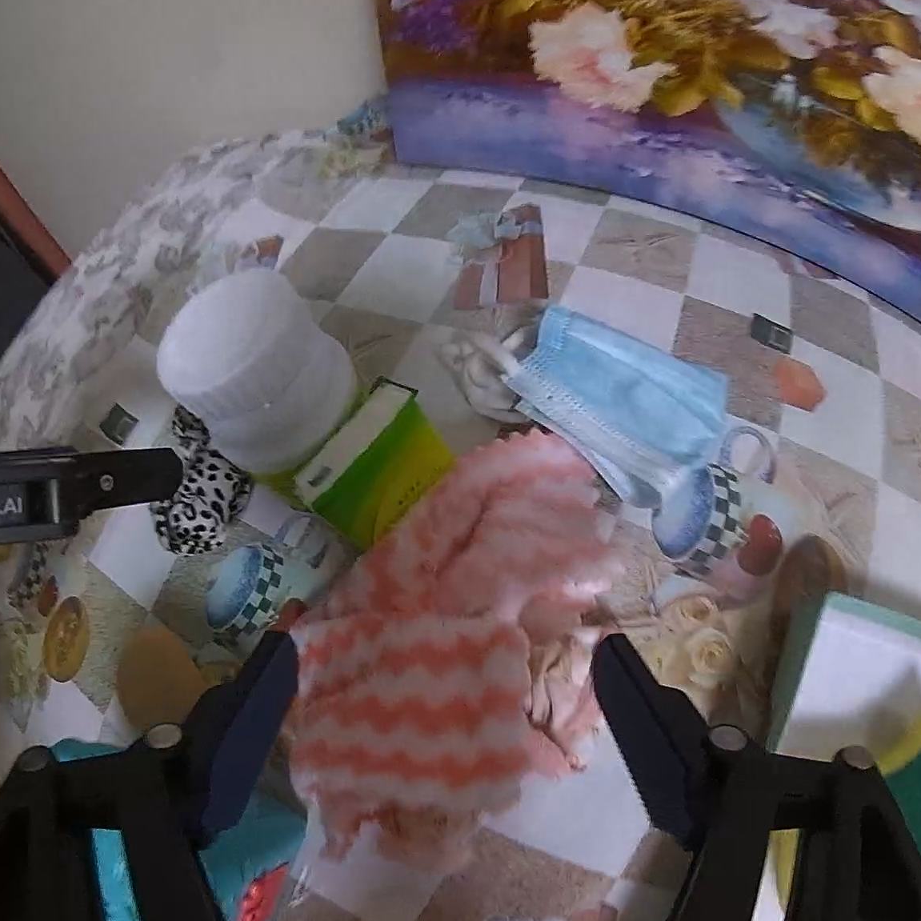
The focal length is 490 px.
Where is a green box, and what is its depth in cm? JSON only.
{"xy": [384, 462], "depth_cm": 15.4}
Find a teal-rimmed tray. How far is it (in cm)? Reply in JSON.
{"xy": [808, 646], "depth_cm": 12.7}
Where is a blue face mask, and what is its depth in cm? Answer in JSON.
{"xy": [624, 398], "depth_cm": 18.4}
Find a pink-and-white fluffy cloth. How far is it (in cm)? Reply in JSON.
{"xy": [448, 646], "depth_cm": 14.0}
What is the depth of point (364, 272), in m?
0.275
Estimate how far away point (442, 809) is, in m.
0.106
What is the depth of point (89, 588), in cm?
22.9
